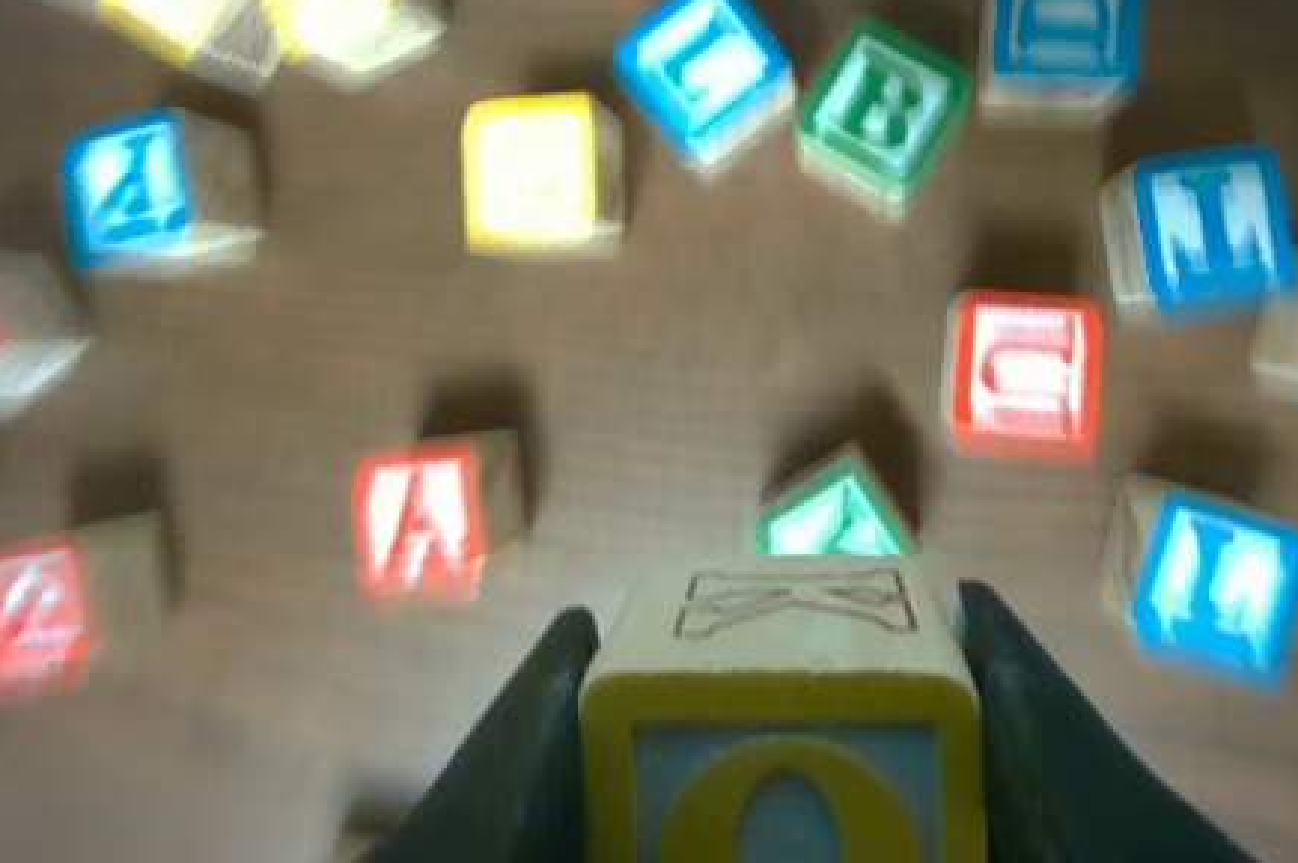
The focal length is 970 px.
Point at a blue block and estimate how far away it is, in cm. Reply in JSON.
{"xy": [707, 78], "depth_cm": 21.7}
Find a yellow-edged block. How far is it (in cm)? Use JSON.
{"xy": [778, 703], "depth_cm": 7.0}
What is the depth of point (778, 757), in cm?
7.0
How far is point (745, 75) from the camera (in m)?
0.22
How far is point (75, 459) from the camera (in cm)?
26.8
